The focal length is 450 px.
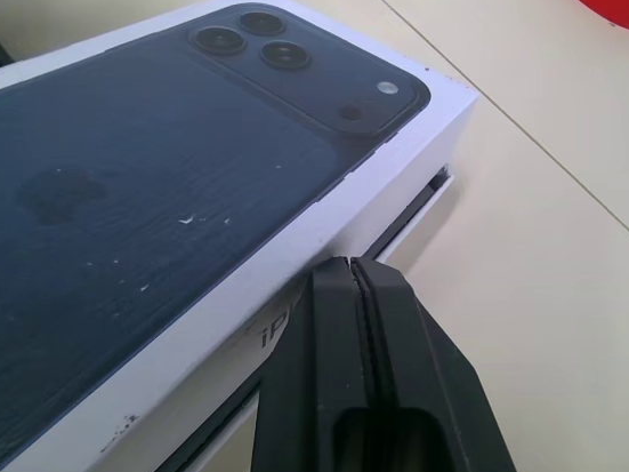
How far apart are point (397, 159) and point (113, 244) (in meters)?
0.07

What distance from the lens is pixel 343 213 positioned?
9.8 cm

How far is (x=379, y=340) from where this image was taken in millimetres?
66

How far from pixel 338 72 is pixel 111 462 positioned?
113 mm

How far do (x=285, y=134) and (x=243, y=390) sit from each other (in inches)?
2.42

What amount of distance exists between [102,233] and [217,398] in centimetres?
4.1

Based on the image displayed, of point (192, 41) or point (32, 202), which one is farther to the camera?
point (192, 41)

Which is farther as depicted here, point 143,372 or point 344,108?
point 344,108

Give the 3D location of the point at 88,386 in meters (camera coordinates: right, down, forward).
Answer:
(-0.035, 0.023, 0.068)

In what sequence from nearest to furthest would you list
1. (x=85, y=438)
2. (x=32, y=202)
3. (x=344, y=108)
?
1. (x=85, y=438)
2. (x=32, y=202)
3. (x=344, y=108)

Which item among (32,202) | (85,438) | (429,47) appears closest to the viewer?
(85,438)

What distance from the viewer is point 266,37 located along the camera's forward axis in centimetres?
14.3

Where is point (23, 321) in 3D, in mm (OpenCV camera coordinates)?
(-48, 14, 73)

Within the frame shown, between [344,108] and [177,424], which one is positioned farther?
[344,108]

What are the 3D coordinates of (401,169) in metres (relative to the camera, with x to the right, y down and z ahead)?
(0.021, -0.016, 0.110)

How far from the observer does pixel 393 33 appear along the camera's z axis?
0.830 ft

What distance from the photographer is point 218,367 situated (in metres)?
0.08

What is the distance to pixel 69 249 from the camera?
0.08m

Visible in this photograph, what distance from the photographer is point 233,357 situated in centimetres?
8.7

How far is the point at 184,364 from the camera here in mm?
73

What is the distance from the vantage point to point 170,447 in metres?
0.09

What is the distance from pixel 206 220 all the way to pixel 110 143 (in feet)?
0.10

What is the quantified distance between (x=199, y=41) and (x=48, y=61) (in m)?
0.04
